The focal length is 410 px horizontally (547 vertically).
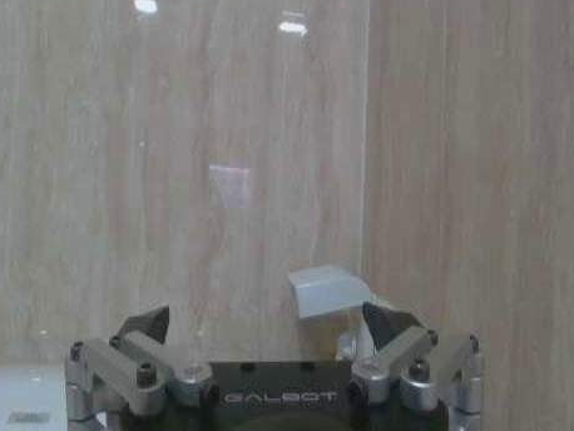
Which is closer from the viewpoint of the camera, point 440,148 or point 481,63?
point 481,63

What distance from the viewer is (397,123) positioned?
68.4cm

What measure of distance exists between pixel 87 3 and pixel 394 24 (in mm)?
542

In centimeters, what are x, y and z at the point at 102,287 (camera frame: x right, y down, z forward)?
(-32.3, 9.4, 68.6)

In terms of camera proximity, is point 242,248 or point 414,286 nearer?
point 414,286

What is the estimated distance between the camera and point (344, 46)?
30.60 inches

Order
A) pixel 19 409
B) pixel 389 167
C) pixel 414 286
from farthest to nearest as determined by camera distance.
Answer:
pixel 389 167
pixel 414 286
pixel 19 409

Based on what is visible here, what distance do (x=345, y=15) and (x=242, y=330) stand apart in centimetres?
48.3

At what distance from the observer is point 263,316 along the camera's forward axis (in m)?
0.728

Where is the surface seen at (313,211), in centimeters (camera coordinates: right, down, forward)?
(4.7, -0.7, 75.2)

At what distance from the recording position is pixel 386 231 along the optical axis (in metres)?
0.722

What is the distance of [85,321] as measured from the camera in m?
0.680

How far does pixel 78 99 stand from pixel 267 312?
43.9 cm

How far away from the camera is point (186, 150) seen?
716mm

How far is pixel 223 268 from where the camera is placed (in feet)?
2.362

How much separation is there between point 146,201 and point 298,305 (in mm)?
305

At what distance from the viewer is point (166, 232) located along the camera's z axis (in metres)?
0.706

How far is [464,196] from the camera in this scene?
0.507 metres

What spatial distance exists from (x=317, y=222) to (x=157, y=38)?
38.5cm

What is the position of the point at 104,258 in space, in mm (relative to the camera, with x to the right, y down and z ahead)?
(-320, 57, 688)

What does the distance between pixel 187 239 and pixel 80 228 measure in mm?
185

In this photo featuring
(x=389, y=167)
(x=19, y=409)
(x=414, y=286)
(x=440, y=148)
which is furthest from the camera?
(x=389, y=167)

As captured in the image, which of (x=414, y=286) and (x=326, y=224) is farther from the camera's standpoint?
(x=326, y=224)
